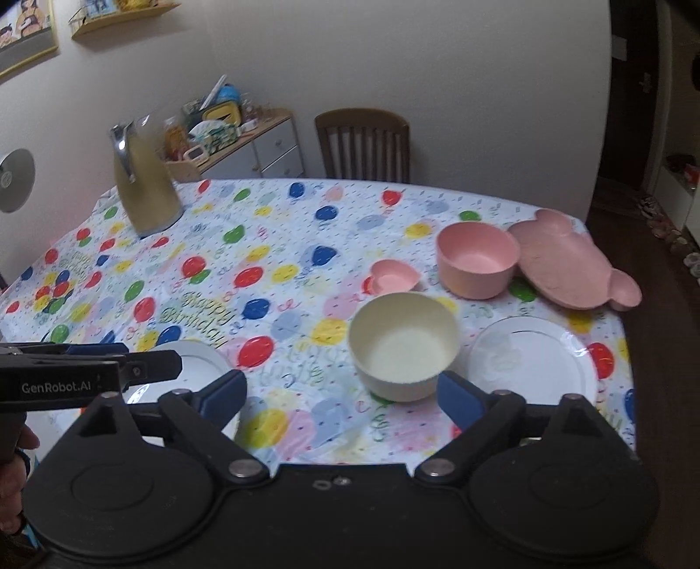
How far away from the viewer does the surface at [195, 381] sit? Round it.
=> 14 inches.
How far is the surface at [271, 33] from where the picture was taken? Round it.
=> 39 inches.
which one is more distant the surface at [294, 240] or the surface at [75, 199]
=> The surface at [75, 199].
Relative to the camera, is the surface at [99, 167] nearer than the surface at [576, 399]? Answer yes or no.
=> No.
need distance the surface at [99, 167] to the surface at [75, 199]
Round it.
=> 5 inches.
